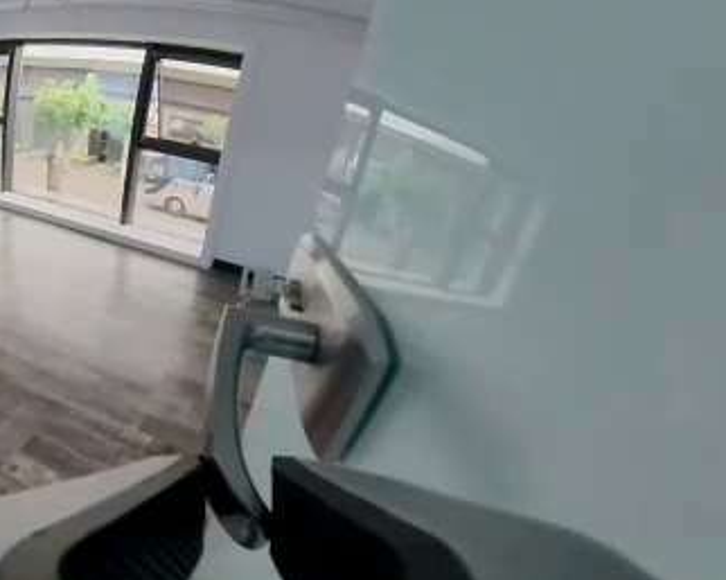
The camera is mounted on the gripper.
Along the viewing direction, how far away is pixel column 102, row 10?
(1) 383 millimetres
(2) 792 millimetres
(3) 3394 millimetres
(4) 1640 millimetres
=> (4) 1640 millimetres
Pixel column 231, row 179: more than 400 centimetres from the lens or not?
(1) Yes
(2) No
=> (2) No
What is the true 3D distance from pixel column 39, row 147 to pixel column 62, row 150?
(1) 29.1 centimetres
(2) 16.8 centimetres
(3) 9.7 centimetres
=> (1) 29.1 centimetres
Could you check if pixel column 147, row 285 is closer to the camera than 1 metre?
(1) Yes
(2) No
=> (2) No
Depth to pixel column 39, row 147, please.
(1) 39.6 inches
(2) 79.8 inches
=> (2) 79.8 inches
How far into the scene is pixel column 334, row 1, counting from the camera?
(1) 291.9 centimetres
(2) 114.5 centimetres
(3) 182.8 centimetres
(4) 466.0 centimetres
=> (3) 182.8 centimetres
